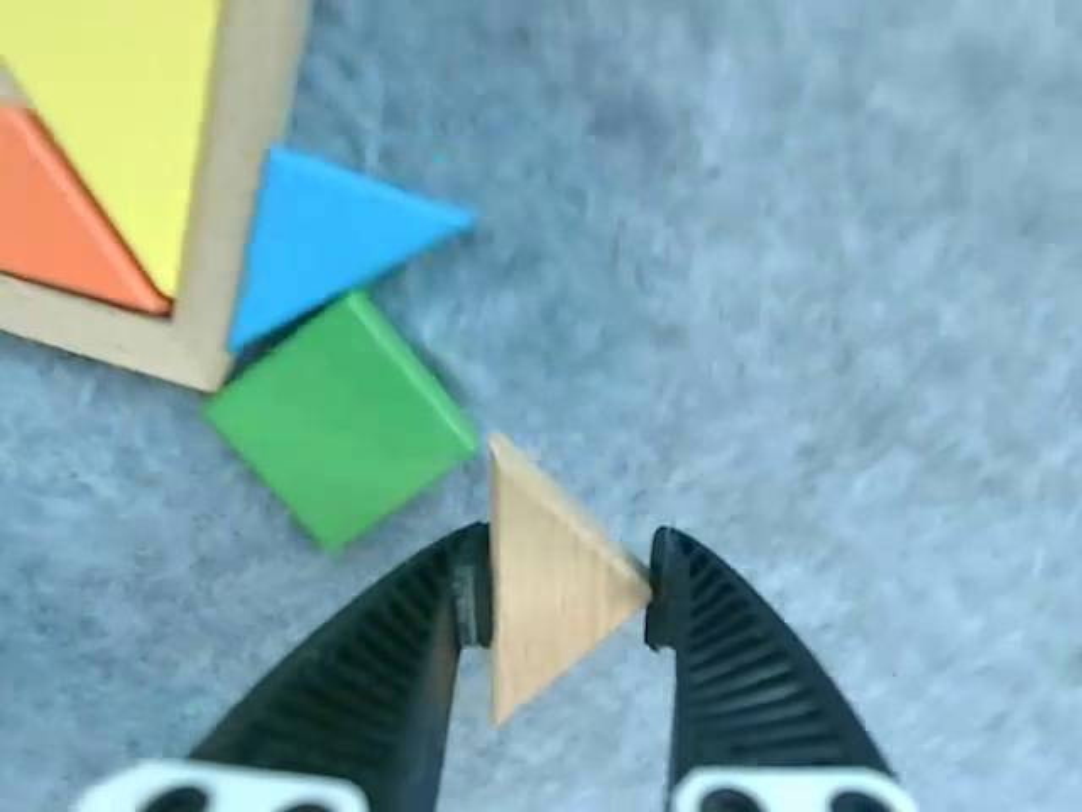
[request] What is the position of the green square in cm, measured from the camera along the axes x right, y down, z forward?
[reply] (-3.9, 0.2, 13.6)
